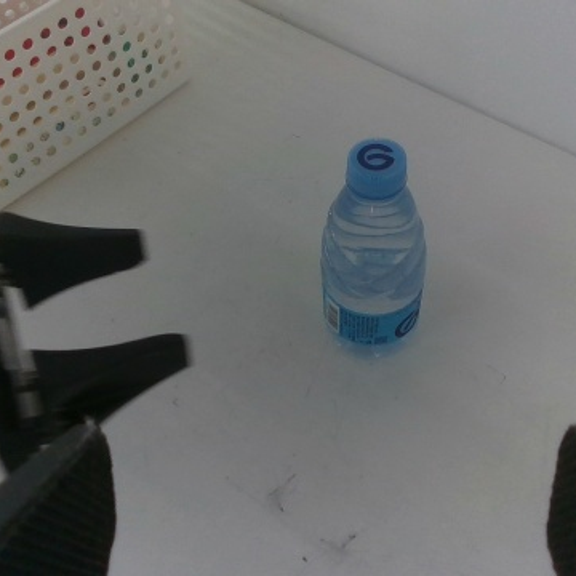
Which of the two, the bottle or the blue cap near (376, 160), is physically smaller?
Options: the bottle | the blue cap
the blue cap
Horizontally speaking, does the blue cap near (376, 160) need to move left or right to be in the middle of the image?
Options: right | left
left
